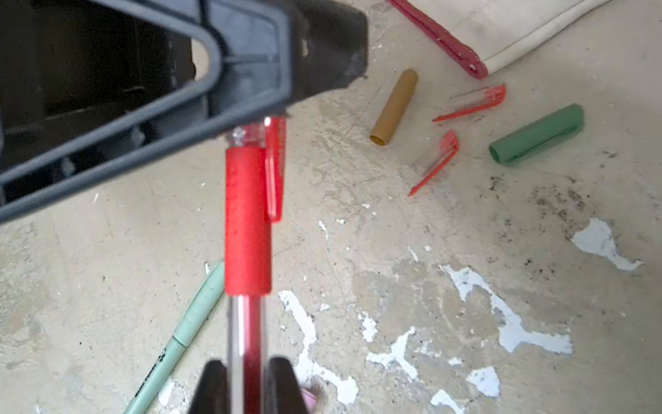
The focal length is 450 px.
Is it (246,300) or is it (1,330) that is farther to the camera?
(1,330)

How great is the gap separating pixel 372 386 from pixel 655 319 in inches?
5.72

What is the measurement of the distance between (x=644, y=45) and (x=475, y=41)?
101mm

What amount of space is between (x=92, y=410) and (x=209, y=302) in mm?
105

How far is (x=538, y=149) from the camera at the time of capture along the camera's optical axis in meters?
0.318

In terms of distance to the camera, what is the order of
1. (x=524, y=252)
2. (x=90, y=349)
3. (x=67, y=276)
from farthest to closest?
(x=67, y=276) → (x=90, y=349) → (x=524, y=252)

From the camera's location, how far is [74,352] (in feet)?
1.055

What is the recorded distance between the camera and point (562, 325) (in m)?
0.284

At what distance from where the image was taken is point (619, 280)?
0.288 meters

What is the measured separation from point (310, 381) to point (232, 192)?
0.716 feet

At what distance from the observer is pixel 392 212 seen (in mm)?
321

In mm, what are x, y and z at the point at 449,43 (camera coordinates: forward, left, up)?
(350, -85, 116)

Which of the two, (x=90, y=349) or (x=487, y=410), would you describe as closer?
(x=487, y=410)

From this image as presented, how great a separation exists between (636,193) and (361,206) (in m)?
0.153

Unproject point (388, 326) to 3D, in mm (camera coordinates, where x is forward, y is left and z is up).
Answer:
(296, -30, -63)

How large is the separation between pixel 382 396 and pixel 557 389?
3.40 inches

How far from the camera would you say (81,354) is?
32.0 cm

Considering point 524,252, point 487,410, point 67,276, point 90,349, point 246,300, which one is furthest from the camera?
point 67,276

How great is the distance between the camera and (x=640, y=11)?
13.56 inches

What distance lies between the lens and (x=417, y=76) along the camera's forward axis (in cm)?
34.0

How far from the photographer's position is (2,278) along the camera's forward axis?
13.99 inches

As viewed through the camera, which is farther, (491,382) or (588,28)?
(588,28)

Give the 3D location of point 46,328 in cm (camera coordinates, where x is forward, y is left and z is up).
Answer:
(33.2, 22.1, -8.8)
